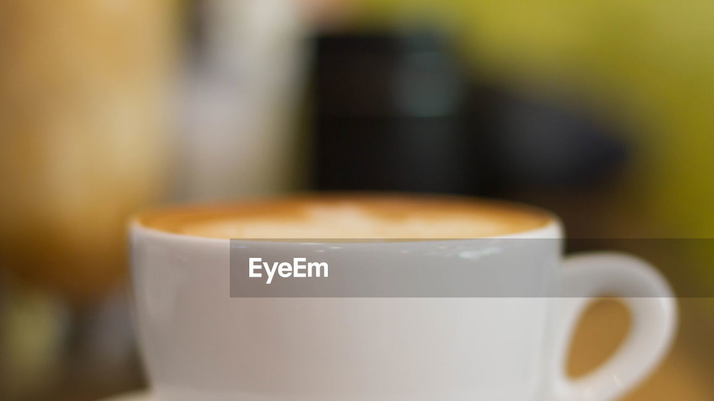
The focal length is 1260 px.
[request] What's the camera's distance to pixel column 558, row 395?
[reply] Around 0.309m.
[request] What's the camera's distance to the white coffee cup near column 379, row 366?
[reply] Around 0.264m.
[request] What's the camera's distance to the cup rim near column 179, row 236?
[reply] Around 0.272m.
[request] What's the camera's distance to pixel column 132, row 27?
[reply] Around 0.399m.
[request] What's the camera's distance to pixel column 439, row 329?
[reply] Around 0.265m.
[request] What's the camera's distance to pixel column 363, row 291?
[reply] Around 0.261m.
